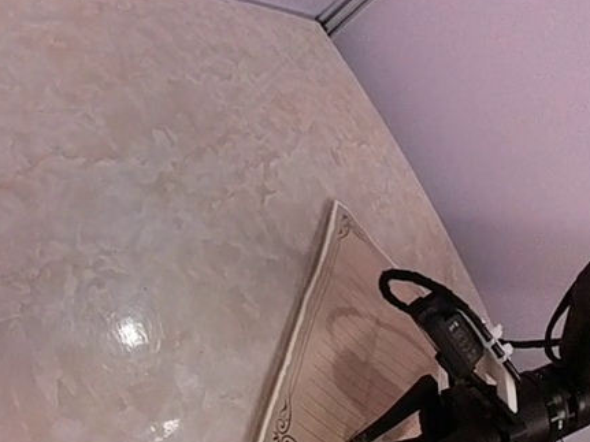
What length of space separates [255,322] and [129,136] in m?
0.158

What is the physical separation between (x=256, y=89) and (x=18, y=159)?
26.8 cm

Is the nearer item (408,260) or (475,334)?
(475,334)

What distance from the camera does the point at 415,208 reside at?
59.7cm

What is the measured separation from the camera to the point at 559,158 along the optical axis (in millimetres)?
598

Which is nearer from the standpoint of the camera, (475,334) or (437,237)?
(475,334)

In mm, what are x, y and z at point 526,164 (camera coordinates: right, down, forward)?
(326, -80, 627)

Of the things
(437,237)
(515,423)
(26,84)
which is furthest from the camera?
(437,237)

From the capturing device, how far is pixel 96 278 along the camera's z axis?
0.840 ft

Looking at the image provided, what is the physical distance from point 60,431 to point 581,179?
0.653m

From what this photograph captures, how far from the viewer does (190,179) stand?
0.348 meters

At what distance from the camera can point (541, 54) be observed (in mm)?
587

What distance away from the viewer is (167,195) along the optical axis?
0.325 metres

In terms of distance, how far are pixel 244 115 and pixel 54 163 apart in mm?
201

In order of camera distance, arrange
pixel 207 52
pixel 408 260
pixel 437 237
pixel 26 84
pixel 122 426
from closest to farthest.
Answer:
1. pixel 122 426
2. pixel 26 84
3. pixel 207 52
4. pixel 408 260
5. pixel 437 237

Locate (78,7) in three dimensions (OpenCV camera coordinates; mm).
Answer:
(-177, -183, 353)

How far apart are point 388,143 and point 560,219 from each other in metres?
0.266

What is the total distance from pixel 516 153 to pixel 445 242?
0.558 feet

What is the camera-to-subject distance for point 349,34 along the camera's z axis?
0.759 m

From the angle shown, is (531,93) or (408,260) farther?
(531,93)

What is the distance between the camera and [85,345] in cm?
23.2

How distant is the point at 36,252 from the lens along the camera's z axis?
9.32 inches

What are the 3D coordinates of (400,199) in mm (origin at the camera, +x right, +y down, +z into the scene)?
(127, -27, 577)
